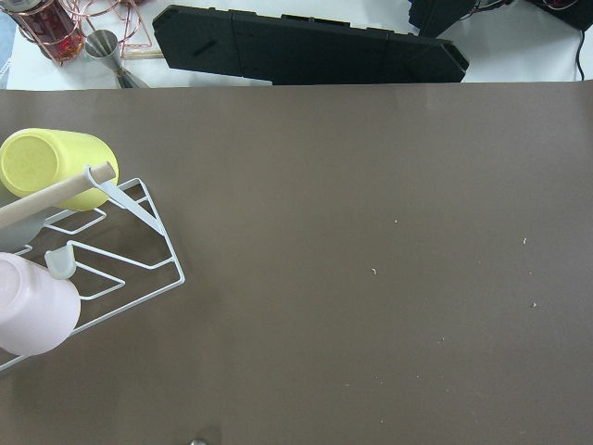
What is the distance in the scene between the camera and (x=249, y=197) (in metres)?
0.498

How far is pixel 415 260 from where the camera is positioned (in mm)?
482

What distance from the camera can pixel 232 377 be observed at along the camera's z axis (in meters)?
0.449

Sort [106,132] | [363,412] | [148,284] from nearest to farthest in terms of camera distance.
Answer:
[363,412] < [148,284] < [106,132]

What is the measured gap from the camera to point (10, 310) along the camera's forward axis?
0.311m

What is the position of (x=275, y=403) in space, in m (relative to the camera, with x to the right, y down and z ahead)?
(-0.022, 0.184, 0.443)

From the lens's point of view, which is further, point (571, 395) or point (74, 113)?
point (74, 113)

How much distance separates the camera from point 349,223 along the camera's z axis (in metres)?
0.492

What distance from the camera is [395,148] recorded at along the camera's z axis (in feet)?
1.690

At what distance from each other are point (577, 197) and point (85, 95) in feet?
1.975

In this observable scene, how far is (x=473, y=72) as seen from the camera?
663mm

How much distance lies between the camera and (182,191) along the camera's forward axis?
0.500m

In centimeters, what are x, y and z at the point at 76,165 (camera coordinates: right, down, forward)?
(-18.0, -4.8, 35.1)

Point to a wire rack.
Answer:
(92,270)

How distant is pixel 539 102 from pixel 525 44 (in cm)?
20.6

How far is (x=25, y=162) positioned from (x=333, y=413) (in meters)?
0.363

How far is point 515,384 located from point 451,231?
173 mm

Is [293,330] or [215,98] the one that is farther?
[215,98]
